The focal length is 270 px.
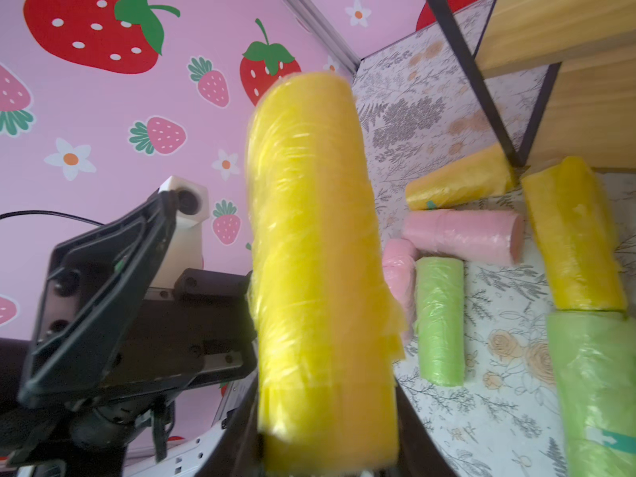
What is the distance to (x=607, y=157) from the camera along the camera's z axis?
0.273m

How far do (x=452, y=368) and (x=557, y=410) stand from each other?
91mm

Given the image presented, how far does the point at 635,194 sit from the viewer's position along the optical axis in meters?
0.257

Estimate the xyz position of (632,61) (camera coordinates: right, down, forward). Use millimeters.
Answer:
(340, -178, 279)

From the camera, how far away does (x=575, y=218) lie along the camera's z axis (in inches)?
9.57

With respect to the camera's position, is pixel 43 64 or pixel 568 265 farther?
pixel 43 64

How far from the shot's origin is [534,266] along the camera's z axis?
298 mm

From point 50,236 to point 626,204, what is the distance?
0.777 metres

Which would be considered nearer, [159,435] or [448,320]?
[159,435]

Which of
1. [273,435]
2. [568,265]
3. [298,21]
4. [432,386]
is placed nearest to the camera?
[273,435]

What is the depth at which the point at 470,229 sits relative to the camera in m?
0.316

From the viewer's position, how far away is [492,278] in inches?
12.80

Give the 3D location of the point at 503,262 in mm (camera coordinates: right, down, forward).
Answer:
(209, 25, 298)

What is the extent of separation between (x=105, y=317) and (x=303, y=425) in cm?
9.3

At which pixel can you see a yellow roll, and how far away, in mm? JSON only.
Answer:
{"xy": [457, 181], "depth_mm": 351}

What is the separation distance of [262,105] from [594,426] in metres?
0.313

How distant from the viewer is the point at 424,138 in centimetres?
46.9

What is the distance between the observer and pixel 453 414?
311 millimetres
